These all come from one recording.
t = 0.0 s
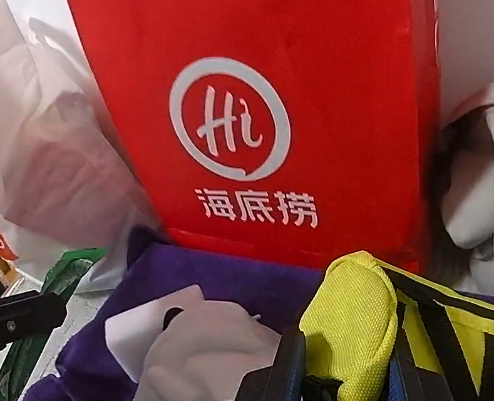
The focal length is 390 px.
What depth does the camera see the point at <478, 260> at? The z-distance from the camera to the point at <478, 260> is 249 millimeters.
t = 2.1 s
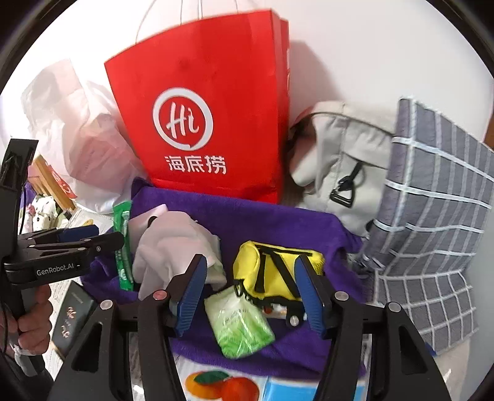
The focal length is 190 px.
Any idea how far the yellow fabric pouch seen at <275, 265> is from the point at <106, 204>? In the real scene, the yellow fabric pouch seen at <275, 265> and the point at <106, 204> are separated by 318 millimeters, point to point.
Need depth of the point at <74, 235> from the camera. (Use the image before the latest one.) Seen from the camera, the point at <74, 235> lies at a depth of 331 millimeters.
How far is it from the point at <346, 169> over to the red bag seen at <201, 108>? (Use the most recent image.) The distance separating the point at <346, 169> and the red bag seen at <201, 108> is roughly 183 millimeters.
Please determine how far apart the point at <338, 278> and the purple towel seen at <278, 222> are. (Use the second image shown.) The distance of the point at <338, 278> from the purple towel seen at <278, 222> is about 111 millimeters.
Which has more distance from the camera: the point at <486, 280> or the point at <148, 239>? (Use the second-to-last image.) In terms of distance to the camera, between the point at <148, 239> and the point at <486, 280> the larger belongs to the point at <148, 239>.
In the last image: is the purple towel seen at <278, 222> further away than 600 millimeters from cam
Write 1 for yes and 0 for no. 0
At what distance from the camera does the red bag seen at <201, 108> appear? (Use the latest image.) From where the picture was taken, the red bag seen at <201, 108> is about 182 millimeters away.
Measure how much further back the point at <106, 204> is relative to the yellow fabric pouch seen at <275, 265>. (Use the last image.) The point at <106, 204> is farther from the camera than the yellow fabric pouch seen at <275, 265> by 76 millimeters.
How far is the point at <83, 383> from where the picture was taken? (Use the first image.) Judging by eye, the point at <83, 383> is 260 millimeters from the camera.
